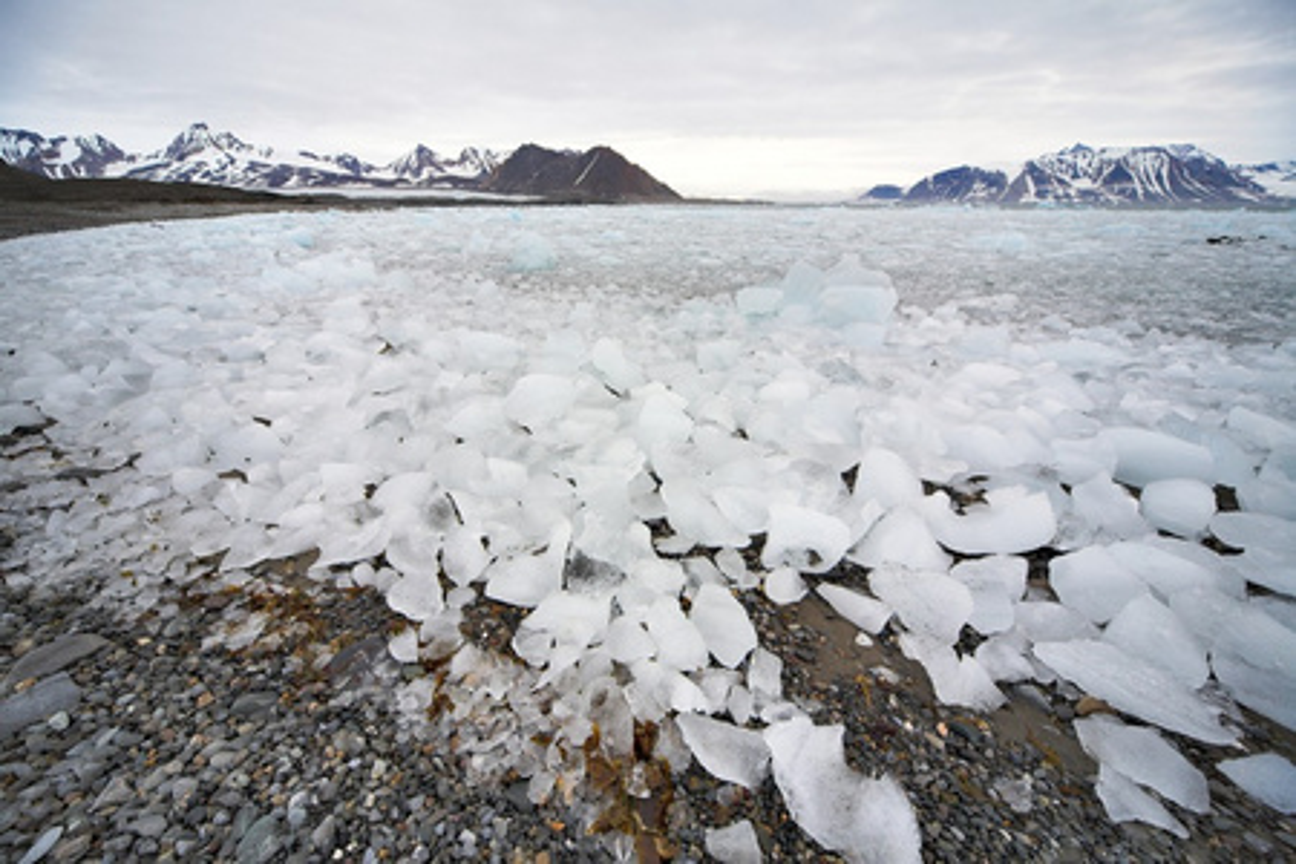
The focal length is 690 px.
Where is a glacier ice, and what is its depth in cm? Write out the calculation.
Position in the image: (995, 522)
Opposite edges: (931, 525), (1055, 519)
Size in the image = sqrt((1055 - 931)^2 + (525 - 519)^2) = 124 px
True size ≈ 29.6 cm
Distance = focal length * true size / size in the image = 690 * 29.6 / 124 = 164.7 cm
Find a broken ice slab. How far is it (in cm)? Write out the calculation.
Position in the image: (724, 626)
Opposite edges: (704, 586), (741, 660)
Size in the image = sqrt((741 - 704)^2 + (660 - 586)^2) = 83 px
True size ≈ 19.6 cm
Distance = focal length * true size / size in the image = 690 * 19.6 / 83 = 162.9 cm
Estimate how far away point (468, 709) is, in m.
1.588
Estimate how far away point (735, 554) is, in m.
1.637
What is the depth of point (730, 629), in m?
1.606
